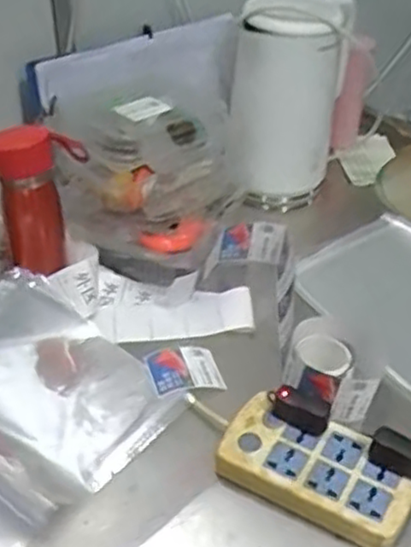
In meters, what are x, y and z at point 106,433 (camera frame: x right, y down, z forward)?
(-0.099, 0.159, 0.676)

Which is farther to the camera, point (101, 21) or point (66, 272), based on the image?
point (101, 21)

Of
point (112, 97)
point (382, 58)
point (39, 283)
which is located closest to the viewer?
point (39, 283)

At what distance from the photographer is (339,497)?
58.8cm

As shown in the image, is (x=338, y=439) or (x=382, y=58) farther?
(x=382, y=58)

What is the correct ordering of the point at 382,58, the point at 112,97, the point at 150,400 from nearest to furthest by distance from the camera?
1. the point at 150,400
2. the point at 112,97
3. the point at 382,58

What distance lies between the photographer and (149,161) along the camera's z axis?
78.9 centimetres

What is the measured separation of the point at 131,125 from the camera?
787 millimetres

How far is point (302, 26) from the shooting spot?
0.831m

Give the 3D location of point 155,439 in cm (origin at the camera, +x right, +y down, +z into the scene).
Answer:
(-4.9, 16.3, 66.3)

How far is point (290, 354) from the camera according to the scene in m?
0.697

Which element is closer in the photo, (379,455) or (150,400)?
(379,455)

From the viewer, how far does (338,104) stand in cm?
100.5

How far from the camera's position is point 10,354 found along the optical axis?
73.2cm

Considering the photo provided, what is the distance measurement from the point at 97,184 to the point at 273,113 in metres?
0.249

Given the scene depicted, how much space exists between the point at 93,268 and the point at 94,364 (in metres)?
0.123

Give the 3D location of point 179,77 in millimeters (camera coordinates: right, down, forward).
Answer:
(-31, -243, 875)

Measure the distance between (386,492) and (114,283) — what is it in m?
0.401

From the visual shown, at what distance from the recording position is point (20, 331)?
74.2 cm

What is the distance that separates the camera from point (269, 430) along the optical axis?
0.646 meters

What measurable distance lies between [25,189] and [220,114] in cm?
28.9

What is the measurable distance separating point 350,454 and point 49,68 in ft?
1.770

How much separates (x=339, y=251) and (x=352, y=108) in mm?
270
